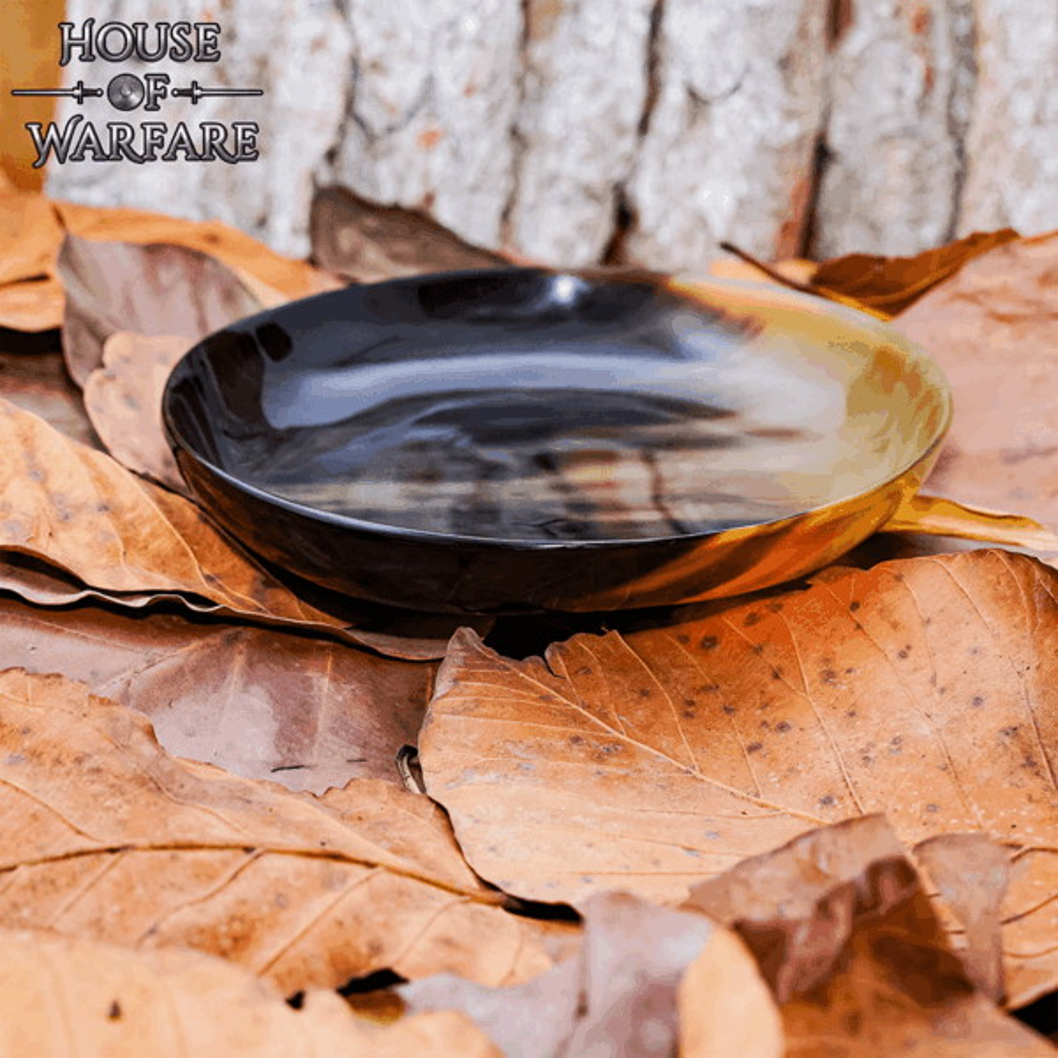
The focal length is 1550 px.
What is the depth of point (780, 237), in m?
0.422
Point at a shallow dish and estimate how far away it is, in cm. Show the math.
Position in the image: (554, 438)
Edges: (173, 443), (946, 427)
Span in the image = sqrt((946 - 173)**2 + (443 - 427)**2) = 773 px
Physical span ~ 13.8 cm
Depth = focal length * physical span / span in the image = 1550 * 13.8 / 773 = 27.7 cm
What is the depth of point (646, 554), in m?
0.216
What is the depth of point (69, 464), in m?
0.250
